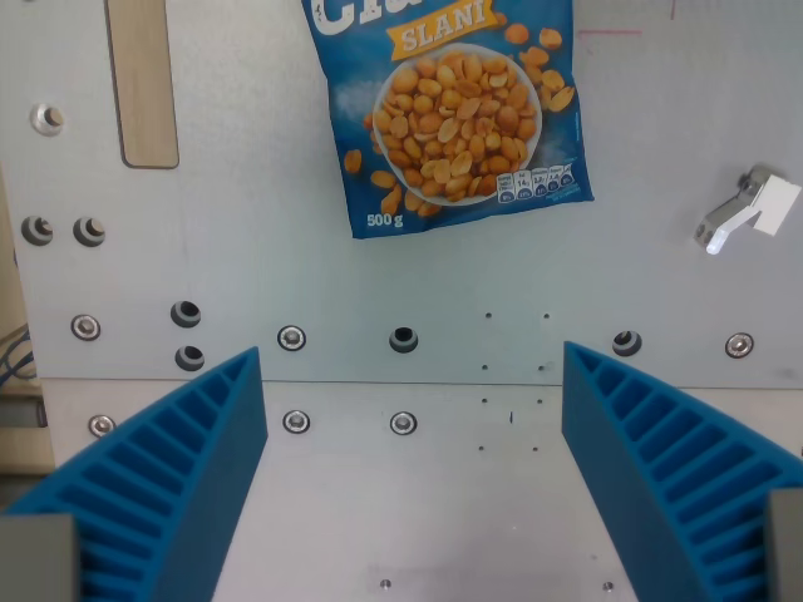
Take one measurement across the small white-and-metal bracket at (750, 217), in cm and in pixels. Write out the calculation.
Physical span ≈ 2.6 cm
Edges: (730, 198), (770, 235)
Span in the image = sqrt((770 - 730)^2 + (235 - 198)^2) = 54 px
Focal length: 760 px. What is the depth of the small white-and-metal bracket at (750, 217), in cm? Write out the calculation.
Distance = focal length * physical span / span in the image = 760 * 2.6 / 54 = 36.6 cm
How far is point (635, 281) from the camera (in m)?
0.397
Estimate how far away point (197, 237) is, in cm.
38.3
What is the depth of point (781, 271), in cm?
39.6
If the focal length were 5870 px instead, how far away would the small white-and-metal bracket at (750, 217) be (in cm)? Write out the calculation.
Distance = focal length * physical span / span in the image = 5870 * 2.6 / 54 = 282.6 cm
